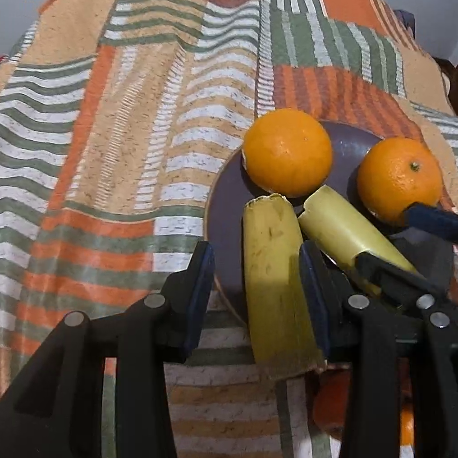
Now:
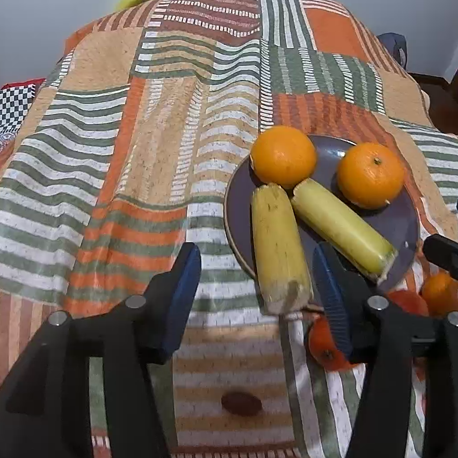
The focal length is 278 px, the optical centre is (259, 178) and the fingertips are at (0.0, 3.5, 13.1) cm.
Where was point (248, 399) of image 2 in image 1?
out of view
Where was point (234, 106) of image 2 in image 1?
[224, 79]
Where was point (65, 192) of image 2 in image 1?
[10, 197]
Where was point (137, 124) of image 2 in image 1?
[102, 103]
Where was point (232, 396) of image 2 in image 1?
out of view
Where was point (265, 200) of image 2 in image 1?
[265, 221]
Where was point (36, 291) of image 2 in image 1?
out of view
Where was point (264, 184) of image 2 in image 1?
[263, 193]
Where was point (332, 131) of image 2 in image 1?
[347, 117]
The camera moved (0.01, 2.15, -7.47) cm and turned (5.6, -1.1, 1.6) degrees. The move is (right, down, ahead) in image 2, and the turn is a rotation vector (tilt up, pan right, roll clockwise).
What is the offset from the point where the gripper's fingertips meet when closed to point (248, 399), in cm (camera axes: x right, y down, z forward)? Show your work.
In image 1: out of view, so can't triangulate
Depth by eye ≈ 14.6 cm
Right of the camera ≈ -0.7 cm
Down from the camera ≈ 15.2 cm
Offset = (right, down, depth) - fingertips = (-0.7, 15.2, 14.6) - (0.0, 3.5, 13.1) = (-0.7, 11.7, 1.5) cm
Would the fingertips close on that exact spot? no
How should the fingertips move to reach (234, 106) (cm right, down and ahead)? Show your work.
In image 1: (224, 79)
Lens distortion: small
With the camera's turn undone = (224, 79) rotated by (-5.6, 1.1, -1.6) degrees = (228, 110)
Parallax in x = 228 - 234 = -6 px, too small to triangulate
Depth by eye ≈ 32.6 cm
Right of the camera ≈ -3.0 cm
Down from the camera ≈ -8.8 cm
Offset = (right, down, depth) - fingertips = (-3.0, -8.8, 32.6) - (0.0, 3.5, 13.1) = (-3.0, -12.3, 19.5) cm
Would the fingertips close on that exact spot? no
